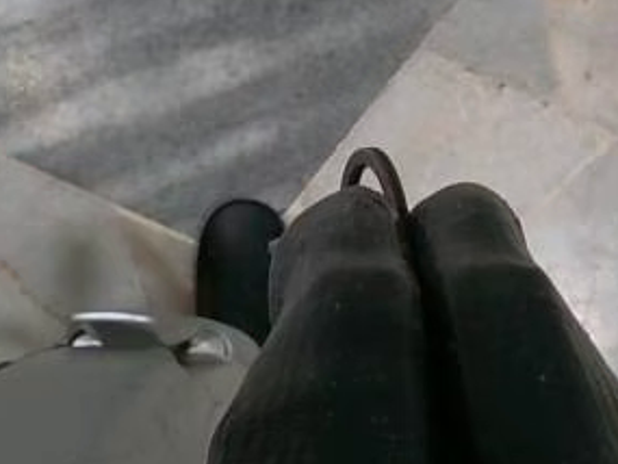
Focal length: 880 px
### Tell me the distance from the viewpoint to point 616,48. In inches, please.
About 24.2 inches.

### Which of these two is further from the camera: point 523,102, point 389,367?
Point 523,102.

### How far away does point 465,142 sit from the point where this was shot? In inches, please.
It's about 24.4 inches away.

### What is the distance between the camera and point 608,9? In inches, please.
Around 24.2 inches.

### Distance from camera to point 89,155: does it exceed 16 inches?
Yes

